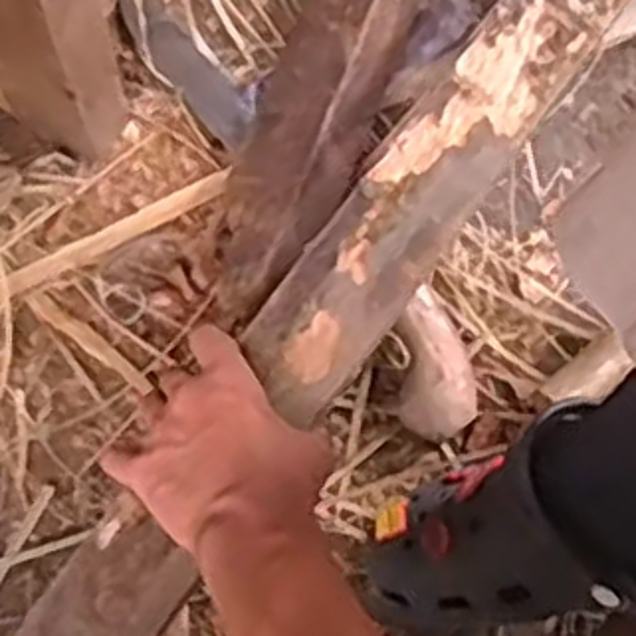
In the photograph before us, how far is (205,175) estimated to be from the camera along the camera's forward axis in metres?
0.768

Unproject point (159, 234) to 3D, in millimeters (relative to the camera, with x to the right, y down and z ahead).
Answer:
(-102, -53, 756)

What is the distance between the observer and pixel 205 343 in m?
0.614

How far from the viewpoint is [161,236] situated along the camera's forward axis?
29.74 inches

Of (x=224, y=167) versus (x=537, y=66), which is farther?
(x=224, y=167)

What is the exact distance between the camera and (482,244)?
30.40 inches

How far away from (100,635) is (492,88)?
0.366m

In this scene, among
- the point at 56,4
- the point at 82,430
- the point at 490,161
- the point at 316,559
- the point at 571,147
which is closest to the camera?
the point at 316,559

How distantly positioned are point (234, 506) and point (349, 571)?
21.0 centimetres

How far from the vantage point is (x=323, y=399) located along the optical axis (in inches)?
24.18

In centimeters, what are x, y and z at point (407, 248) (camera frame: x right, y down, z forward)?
(4.9, -3.8, 64.0)

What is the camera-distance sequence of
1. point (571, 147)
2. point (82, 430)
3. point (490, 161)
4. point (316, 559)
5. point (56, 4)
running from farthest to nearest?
point (571, 147) → point (82, 430) → point (490, 161) → point (56, 4) → point (316, 559)

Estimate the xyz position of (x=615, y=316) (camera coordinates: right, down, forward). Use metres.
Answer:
(0.133, -0.001, 0.524)

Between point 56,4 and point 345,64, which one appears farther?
point 345,64

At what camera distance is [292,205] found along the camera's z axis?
0.696 metres

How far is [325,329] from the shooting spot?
2.038ft

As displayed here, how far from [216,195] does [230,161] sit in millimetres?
26

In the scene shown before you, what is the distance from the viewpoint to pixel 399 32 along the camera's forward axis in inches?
29.65

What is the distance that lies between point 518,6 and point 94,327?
0.320 m

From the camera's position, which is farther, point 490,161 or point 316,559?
point 490,161

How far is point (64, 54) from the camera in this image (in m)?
0.603

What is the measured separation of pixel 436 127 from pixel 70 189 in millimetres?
247

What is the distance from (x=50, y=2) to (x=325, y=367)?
226 mm
